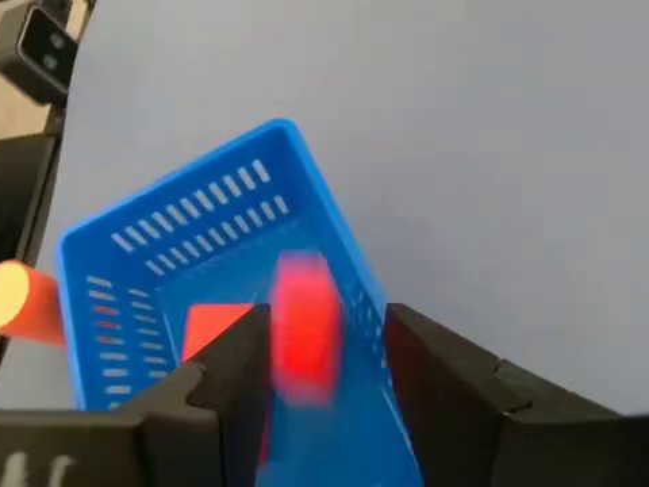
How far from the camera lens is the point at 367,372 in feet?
0.622

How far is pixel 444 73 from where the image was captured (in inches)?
9.52

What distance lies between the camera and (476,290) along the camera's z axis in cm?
19.6

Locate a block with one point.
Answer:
[306,323]

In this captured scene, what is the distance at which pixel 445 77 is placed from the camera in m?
0.241

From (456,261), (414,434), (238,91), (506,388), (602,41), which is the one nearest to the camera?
(506,388)

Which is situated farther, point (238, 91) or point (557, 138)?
point (238, 91)

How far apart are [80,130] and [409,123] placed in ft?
0.737

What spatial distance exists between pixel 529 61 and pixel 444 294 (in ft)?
0.431

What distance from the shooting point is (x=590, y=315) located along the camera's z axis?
0.600ft

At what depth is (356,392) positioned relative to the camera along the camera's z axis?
0.187 metres

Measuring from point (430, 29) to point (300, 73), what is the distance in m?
0.078

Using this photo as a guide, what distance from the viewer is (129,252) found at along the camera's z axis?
0.191m

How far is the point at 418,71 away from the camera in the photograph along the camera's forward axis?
0.246 m

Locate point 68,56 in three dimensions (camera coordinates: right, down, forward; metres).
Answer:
(-0.176, -0.129, 0.283)

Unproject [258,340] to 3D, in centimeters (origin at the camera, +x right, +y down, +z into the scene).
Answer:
(-1.3, 1.8, 8.2)

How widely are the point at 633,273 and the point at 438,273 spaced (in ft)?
0.244

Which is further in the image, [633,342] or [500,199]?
[500,199]
